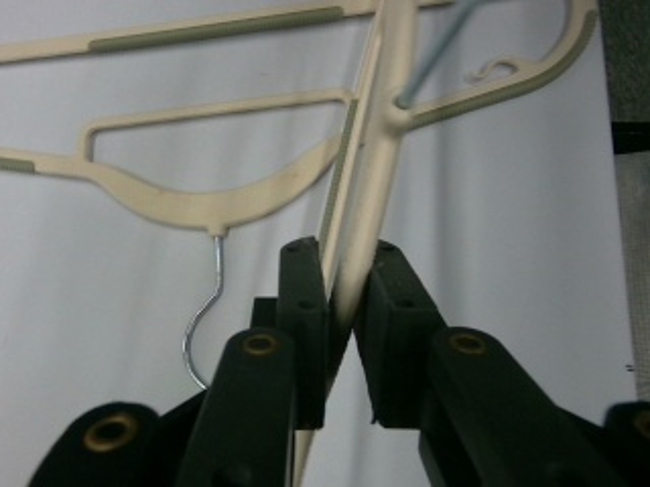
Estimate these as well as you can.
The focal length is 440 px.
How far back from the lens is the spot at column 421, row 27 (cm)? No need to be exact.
25

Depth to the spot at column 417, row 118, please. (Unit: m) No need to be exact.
0.23

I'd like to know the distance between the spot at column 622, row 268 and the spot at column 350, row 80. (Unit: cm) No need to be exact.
16

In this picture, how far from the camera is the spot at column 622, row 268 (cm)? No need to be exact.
21

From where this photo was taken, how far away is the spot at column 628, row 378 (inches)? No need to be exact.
8

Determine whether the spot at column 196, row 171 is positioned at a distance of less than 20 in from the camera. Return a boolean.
true

